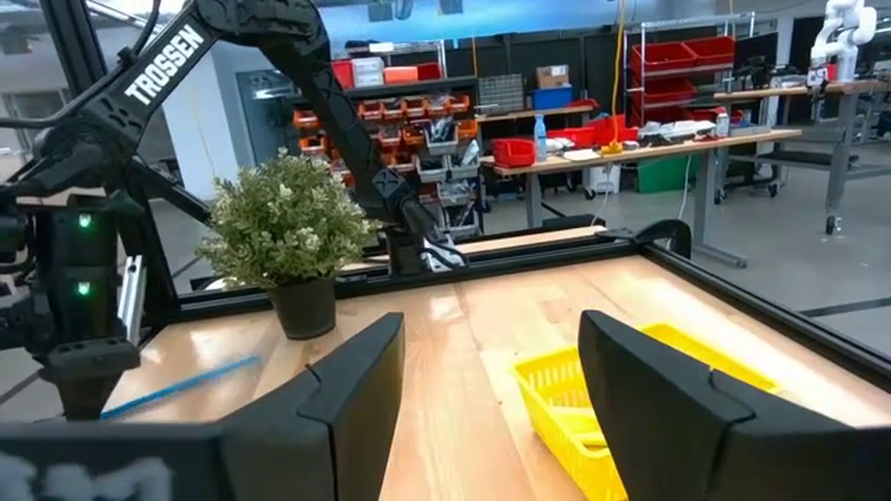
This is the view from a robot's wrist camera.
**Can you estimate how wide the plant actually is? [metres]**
Somewhere near 0.173 m.

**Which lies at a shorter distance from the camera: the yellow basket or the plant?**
The yellow basket is nearer.

